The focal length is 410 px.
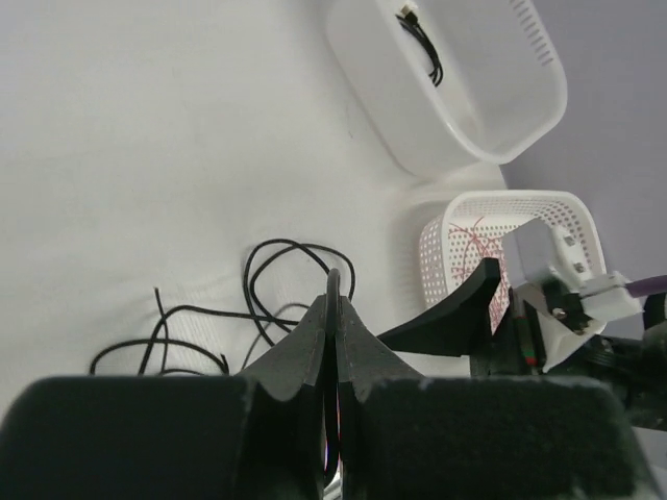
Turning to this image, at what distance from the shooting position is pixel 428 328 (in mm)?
317

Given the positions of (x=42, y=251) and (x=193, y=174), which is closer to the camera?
(x=42, y=251)

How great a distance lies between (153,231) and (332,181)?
0.242 m

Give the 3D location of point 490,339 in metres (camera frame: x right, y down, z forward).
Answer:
(0.112, 0.060, 0.295)

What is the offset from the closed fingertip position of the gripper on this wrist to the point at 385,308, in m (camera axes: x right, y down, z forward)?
(0.070, 0.056, 0.424)

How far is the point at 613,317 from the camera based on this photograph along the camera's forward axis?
0.199 m

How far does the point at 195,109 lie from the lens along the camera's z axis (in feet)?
1.621

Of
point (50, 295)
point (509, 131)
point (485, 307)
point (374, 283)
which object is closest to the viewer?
point (485, 307)

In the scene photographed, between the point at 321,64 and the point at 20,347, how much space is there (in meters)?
0.503

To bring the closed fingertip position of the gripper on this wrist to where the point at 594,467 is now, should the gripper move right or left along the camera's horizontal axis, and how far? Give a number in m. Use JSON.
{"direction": "right", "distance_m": 0.021}

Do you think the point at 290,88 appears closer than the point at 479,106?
Yes

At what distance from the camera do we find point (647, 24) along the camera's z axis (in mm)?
566

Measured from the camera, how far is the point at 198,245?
47.0 centimetres

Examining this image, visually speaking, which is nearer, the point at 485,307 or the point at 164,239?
the point at 485,307

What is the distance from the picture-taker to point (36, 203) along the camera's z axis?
40.4 cm

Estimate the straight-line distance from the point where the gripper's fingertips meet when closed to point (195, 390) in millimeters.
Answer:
117

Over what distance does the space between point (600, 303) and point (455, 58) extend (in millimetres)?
634

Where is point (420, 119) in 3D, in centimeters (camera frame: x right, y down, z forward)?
(10.6, -17.3, 51.4)

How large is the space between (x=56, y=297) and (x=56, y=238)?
0.196 feet

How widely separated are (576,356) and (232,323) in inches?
13.74

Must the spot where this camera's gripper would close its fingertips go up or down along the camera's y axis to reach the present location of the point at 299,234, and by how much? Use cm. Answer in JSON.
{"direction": "up", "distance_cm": 4.5}

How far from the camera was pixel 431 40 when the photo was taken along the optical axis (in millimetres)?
700

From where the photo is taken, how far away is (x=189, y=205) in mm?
472

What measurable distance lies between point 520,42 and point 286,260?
0.499 metres

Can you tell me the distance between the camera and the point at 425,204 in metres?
0.638

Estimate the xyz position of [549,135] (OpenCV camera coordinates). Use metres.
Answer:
(0.379, -0.214, 0.719)

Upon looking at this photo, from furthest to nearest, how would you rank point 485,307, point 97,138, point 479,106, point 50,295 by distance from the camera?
point 479,106
point 97,138
point 50,295
point 485,307
